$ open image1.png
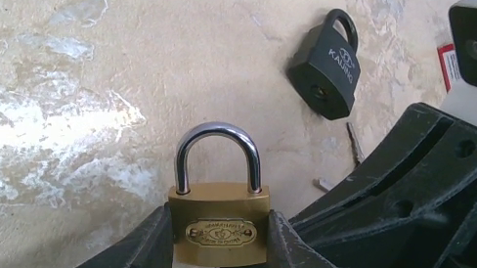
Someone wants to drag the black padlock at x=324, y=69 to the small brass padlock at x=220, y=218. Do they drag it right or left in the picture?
Left
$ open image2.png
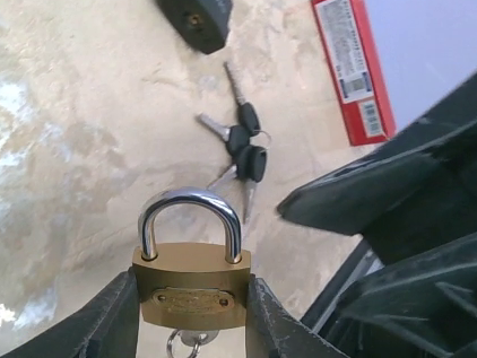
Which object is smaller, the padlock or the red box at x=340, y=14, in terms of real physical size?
The padlock
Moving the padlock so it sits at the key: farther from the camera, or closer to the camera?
Farther
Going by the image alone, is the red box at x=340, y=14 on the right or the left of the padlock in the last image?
Right
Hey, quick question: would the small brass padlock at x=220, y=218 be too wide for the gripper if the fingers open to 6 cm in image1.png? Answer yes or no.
No
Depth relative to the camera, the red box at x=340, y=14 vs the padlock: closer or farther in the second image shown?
Farther
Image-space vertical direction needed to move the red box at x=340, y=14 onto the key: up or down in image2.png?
Down
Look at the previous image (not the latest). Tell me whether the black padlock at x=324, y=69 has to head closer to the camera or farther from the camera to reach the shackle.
Closer
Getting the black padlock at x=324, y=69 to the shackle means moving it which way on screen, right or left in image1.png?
Left
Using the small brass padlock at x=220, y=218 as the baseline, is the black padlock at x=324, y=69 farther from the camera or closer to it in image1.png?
Farther
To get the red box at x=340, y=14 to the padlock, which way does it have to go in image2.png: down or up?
Down
